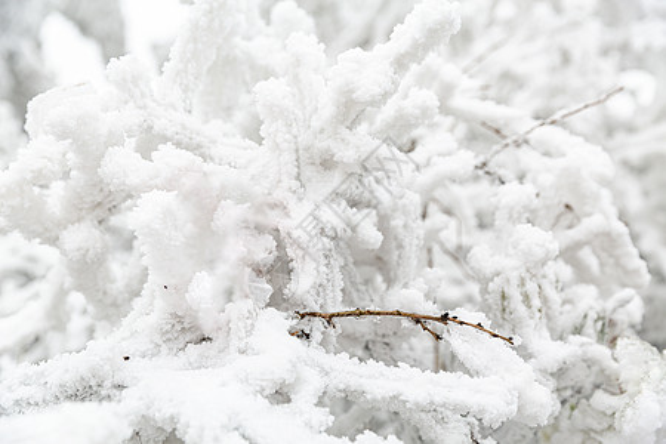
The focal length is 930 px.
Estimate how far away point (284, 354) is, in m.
0.45
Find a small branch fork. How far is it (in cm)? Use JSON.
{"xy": [397, 314], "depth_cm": 49.9}
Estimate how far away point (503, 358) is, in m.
0.49
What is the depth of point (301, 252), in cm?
49.0
